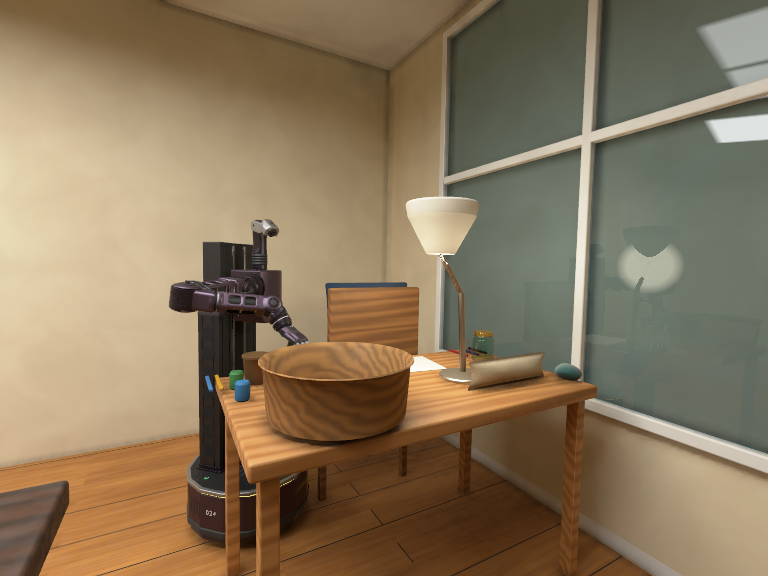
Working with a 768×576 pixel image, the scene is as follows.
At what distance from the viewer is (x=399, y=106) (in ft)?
9.660

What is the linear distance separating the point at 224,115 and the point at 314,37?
2.743 feet

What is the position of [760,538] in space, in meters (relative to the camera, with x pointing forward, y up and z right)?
(1.159, -0.761, 1.144)

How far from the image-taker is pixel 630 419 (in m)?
1.438

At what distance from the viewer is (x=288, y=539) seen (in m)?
1.574

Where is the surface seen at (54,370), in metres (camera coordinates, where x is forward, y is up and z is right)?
(2.156, -0.466, -1.863)

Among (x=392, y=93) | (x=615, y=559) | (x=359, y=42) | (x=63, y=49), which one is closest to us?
(x=615, y=559)

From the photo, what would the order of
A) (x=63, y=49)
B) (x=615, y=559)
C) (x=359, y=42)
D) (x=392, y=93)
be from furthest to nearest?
1. (x=392, y=93)
2. (x=359, y=42)
3. (x=63, y=49)
4. (x=615, y=559)

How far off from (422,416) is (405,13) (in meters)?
2.442

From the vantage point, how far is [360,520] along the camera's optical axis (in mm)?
1699

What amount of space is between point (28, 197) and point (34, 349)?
83.0cm

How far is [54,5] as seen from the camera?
6.767ft

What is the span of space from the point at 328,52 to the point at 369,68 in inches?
13.41

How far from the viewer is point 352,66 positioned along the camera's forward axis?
2911 millimetres

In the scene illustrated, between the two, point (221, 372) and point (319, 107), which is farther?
point (319, 107)

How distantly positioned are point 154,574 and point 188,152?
2196 mm

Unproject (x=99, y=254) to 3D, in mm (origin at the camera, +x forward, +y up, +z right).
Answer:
(2224, 195, -1659)

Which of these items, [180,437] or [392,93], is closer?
[180,437]

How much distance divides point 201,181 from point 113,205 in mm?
509

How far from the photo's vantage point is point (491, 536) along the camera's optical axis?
1.614 m

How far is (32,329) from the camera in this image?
82.66 inches

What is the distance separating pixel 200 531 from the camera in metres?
1.506
